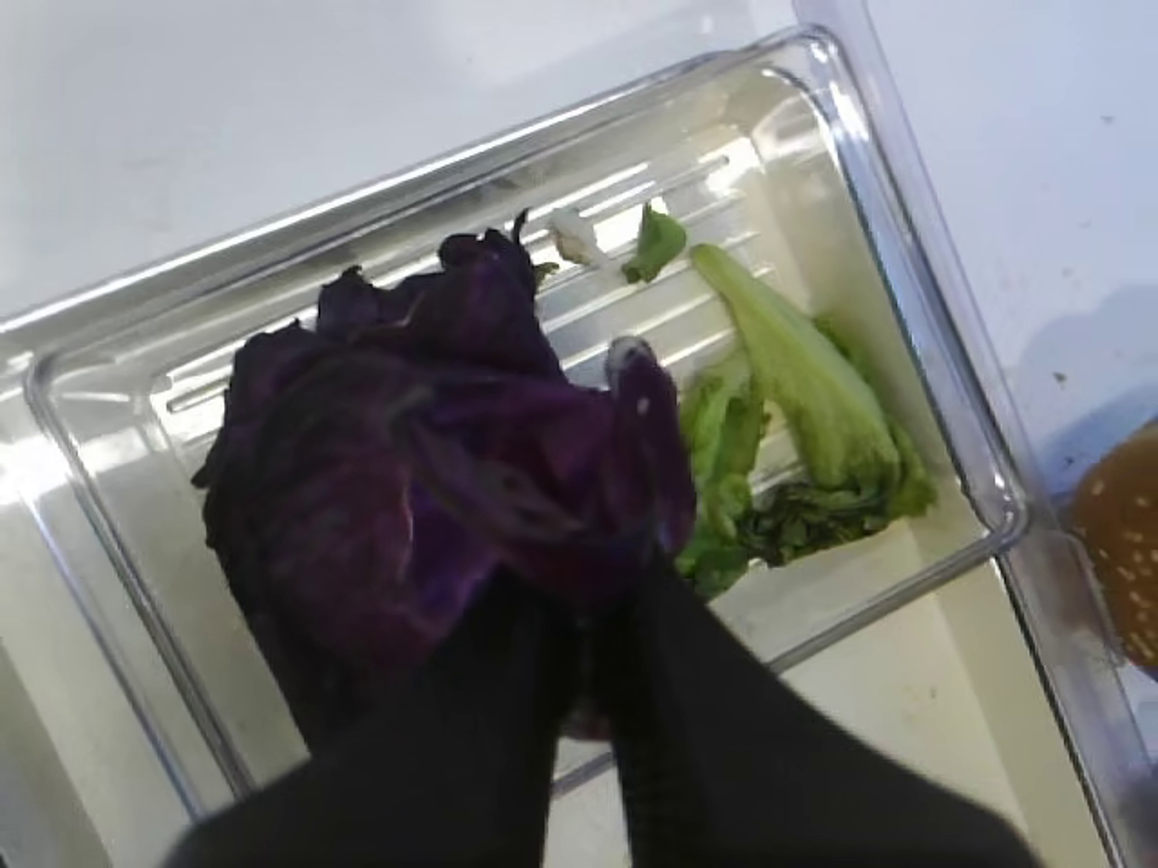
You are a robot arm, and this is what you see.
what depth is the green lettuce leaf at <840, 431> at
241 millimetres.
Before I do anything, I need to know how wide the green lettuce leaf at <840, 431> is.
22 millimetres.
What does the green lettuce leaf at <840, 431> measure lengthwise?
67 millimetres.
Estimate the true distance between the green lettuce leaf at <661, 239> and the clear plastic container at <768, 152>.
39 millimetres.
